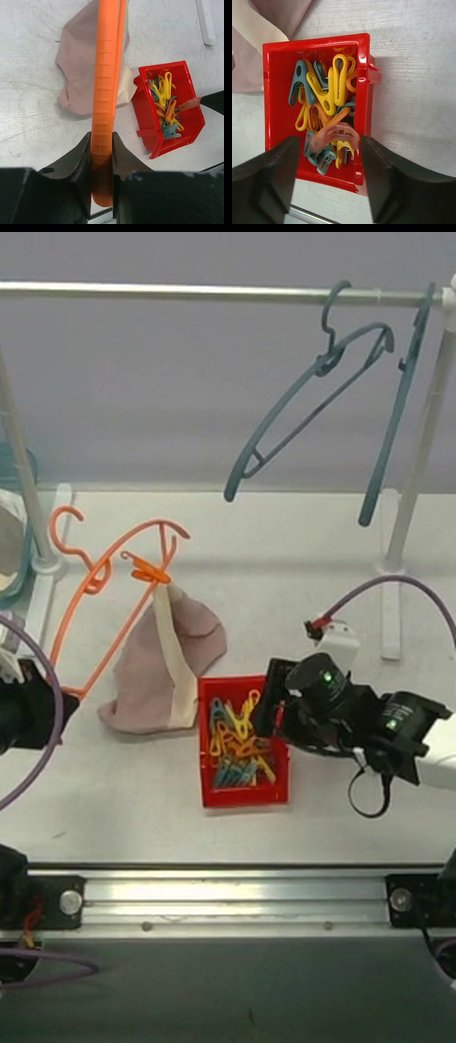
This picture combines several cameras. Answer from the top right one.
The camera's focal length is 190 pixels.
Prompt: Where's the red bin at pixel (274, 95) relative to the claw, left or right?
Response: Left

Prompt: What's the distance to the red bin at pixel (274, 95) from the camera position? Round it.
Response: 9 in

